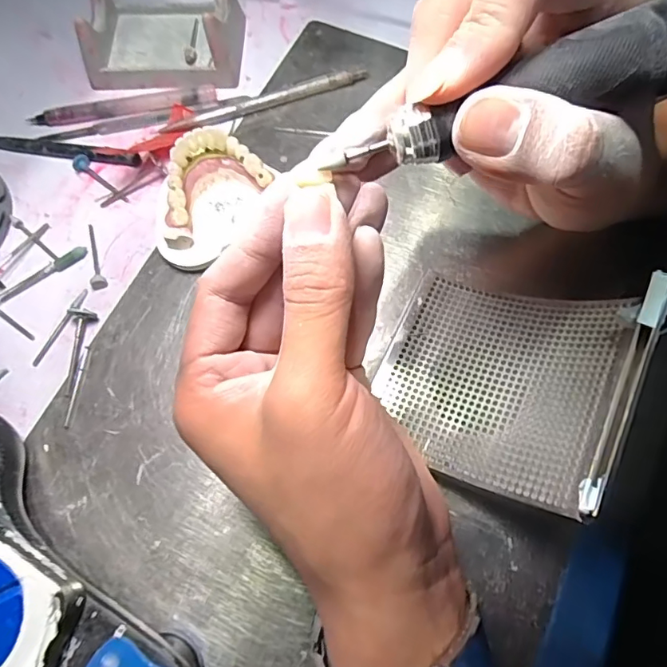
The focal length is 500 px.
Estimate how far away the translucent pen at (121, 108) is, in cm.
32.5
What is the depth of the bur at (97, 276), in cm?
29.3
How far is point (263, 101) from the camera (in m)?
0.320
